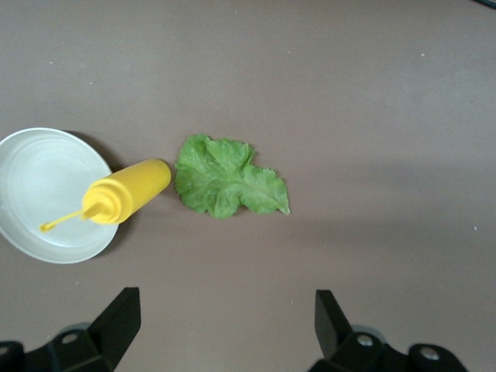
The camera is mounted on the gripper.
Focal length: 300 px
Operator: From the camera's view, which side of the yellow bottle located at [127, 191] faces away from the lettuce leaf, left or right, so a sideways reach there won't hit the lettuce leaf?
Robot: Left
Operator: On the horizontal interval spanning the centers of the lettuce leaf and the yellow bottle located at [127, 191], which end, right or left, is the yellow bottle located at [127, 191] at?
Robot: Left
